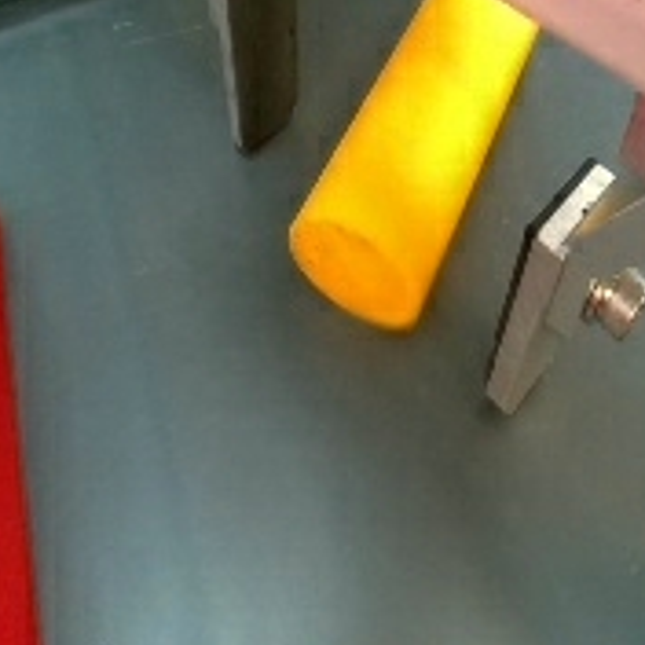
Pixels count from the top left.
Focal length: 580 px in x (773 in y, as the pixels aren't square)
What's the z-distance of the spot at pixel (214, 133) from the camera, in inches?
That's 6.9 inches.

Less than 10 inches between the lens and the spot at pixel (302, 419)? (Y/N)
Y.

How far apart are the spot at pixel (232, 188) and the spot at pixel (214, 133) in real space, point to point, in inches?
Best guess: 0.8 inches.

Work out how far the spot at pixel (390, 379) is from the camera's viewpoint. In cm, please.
It's roughly 13.6 centimetres from the lens.

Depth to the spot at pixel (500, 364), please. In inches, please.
About 4.6 inches from the camera.

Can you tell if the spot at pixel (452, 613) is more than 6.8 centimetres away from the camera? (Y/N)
Y.

